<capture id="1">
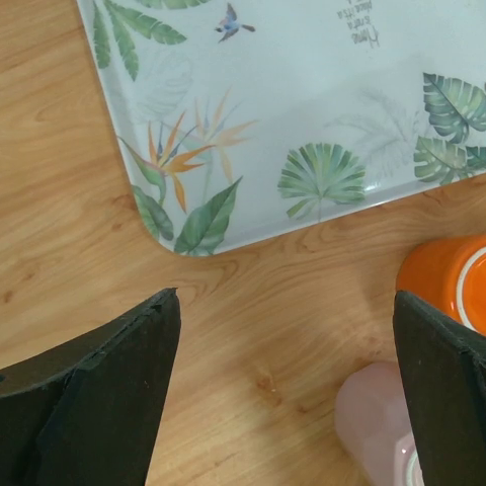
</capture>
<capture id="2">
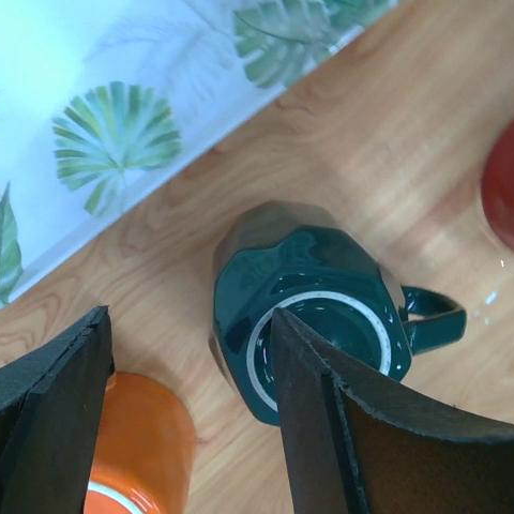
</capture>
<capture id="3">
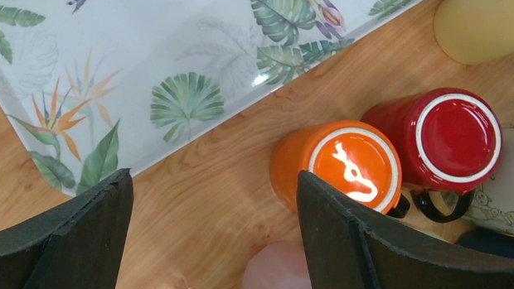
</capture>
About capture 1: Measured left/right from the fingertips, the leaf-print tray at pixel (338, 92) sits 4.1cm right.
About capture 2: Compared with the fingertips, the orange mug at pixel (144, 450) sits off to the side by 2.2cm left.
